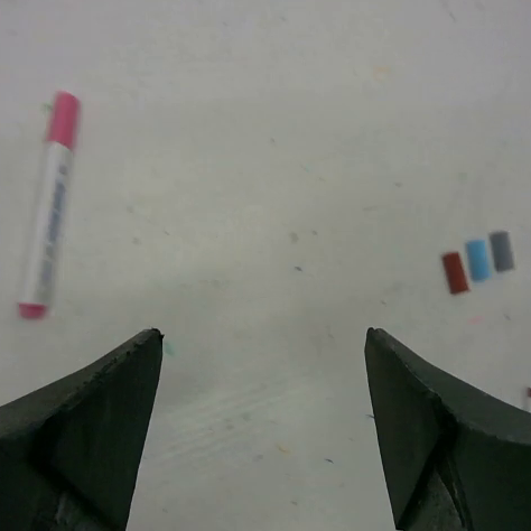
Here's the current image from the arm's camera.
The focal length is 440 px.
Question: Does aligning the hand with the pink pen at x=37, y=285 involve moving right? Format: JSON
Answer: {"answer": false}

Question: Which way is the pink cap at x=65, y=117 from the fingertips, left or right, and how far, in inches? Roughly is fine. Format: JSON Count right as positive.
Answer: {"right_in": -5}

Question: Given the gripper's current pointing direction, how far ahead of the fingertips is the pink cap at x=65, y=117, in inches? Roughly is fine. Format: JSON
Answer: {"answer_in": 5}

